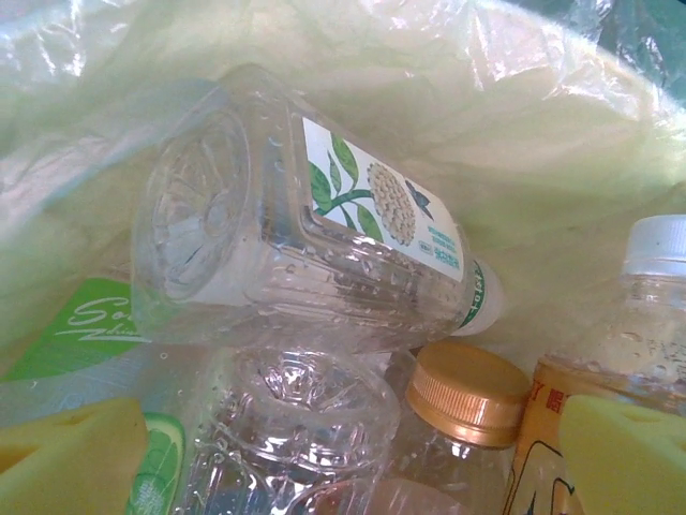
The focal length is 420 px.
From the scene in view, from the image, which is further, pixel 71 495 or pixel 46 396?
pixel 46 396

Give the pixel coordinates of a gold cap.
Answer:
(466,392)

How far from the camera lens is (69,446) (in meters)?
0.069

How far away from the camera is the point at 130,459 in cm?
8.8

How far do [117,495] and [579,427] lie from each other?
9.5cm

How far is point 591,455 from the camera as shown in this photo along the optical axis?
8.2 centimetres

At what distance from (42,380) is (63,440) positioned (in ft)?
0.198

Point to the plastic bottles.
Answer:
(267, 279)

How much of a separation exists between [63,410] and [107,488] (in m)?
0.047

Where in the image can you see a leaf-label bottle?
[375,204]

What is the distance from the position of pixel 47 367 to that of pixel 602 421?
140mm

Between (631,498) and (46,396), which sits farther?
(46,396)

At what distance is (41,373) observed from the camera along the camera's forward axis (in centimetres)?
11.8

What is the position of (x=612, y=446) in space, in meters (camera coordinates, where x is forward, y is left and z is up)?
(0.076, -0.049, -0.034)

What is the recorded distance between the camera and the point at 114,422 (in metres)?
0.082

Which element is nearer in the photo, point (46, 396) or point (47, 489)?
point (47, 489)

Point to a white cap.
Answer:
(656, 248)

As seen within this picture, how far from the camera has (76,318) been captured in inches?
5.01

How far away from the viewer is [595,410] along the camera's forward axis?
0.081 metres

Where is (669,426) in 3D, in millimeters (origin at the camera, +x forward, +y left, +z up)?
(73, -57, -29)

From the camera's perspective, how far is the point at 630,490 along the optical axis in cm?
7.2
